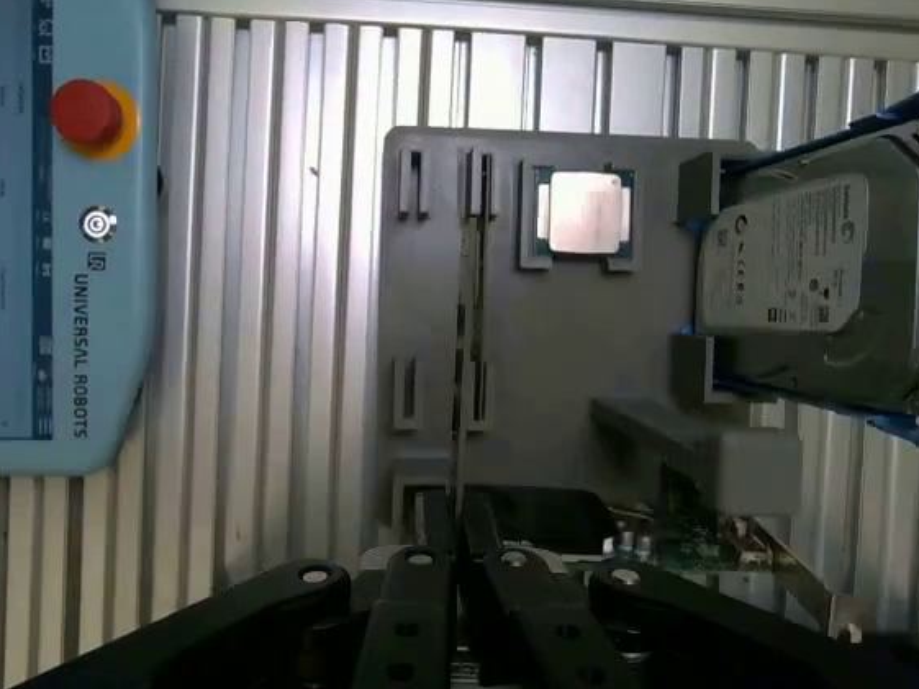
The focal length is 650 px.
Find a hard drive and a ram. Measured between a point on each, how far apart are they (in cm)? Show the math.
Hard drive: at (806, 267), depth ≈ 26.2 cm
Ram: at (459, 308), depth ≈ 34.8 cm
Gap across the image ≈ 13.6 cm
Depth gap = 34.8 − 26.2 = 8.6 cm
Total distance = √(gap across the image² + depth gap²) = √(13.6² + 8.6²) = 16.1 cm
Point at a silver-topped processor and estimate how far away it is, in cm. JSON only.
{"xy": [585, 215], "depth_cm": 33.8}
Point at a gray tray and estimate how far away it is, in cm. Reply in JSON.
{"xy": [570, 359], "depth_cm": 35.2}
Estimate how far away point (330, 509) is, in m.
0.36
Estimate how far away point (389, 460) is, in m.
0.35
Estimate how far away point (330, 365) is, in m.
0.35
